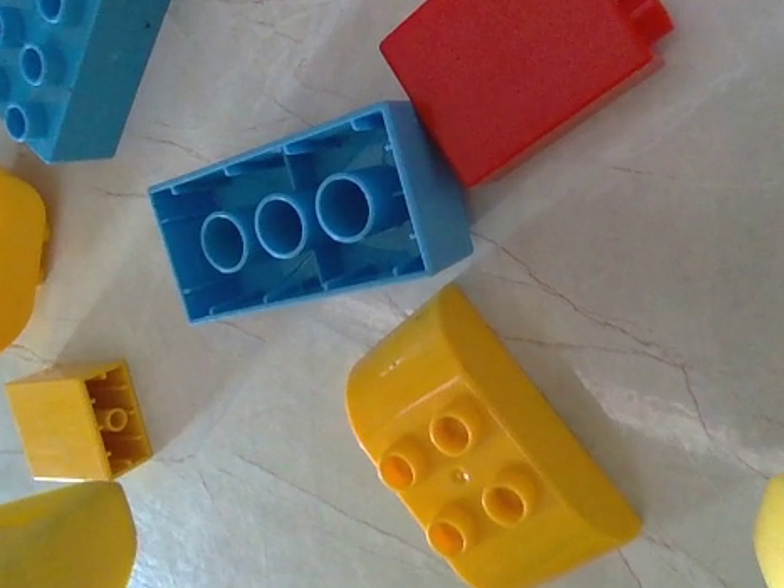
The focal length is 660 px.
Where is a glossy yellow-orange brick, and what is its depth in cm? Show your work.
Position in the image: (482, 447)
Edge pixels: (383, 339), (568, 572)
Apparent span = sqrt((568 - 383)**2 + (572 - 339)**2) = 298 px
Real span ~ 5.9 cm
Depth = focal length * real span / apparent span = 660 * 5.9 / 298 = 13.1 cm
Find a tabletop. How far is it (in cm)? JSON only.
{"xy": [776, 246], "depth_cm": 11.2}
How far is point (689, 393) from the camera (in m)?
0.124
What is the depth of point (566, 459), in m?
0.129
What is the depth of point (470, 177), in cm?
11.8
